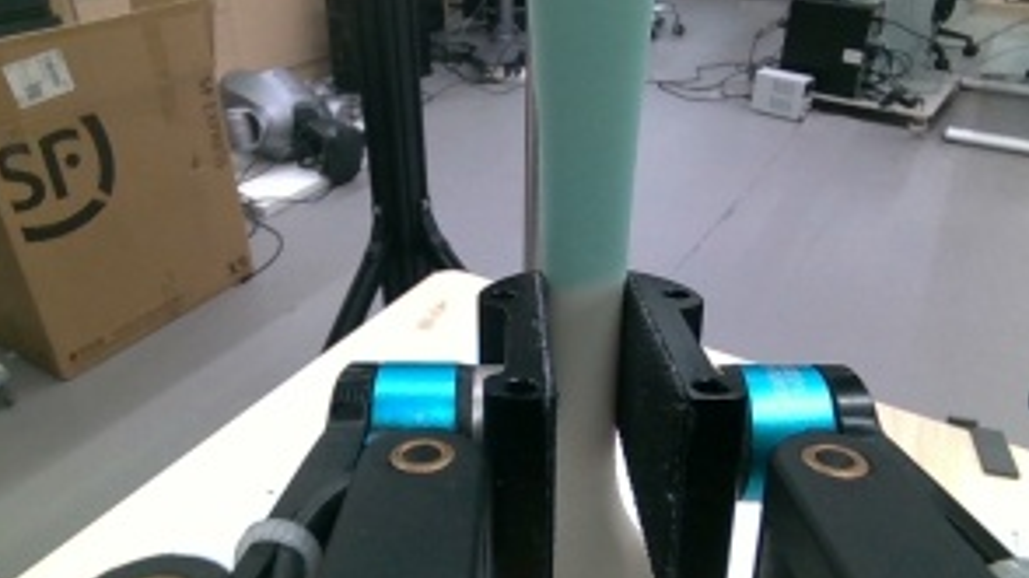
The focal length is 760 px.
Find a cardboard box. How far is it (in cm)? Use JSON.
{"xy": [64, 162], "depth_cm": 142.7}
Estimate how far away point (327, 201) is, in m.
2.318
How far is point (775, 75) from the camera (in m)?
3.001
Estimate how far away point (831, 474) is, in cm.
6.6
